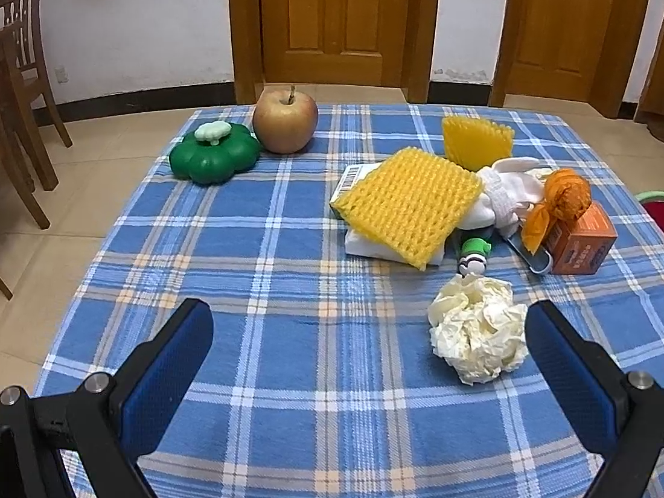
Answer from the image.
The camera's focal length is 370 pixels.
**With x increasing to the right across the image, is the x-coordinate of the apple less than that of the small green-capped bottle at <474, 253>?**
Yes

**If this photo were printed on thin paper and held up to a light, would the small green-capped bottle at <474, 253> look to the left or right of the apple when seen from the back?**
Left

